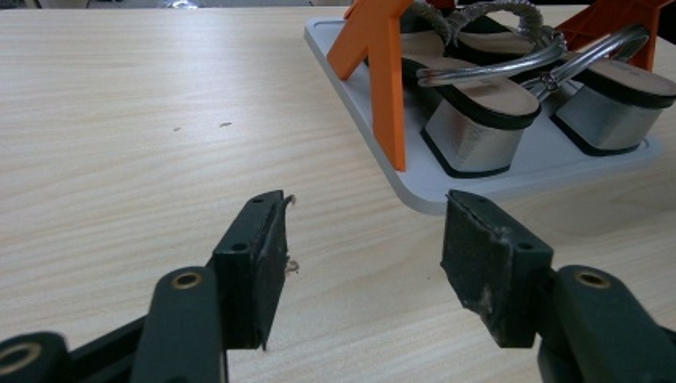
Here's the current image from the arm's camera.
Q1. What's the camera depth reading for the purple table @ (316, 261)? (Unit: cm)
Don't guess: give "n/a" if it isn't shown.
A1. n/a

Q2. I'd like to know the distance between pixel (289, 139) and the sandals @ (479, 120). (Unit: cm)
Don't guess: give "n/a" if it isn't shown.
A2. approximately 12.6 centimeters

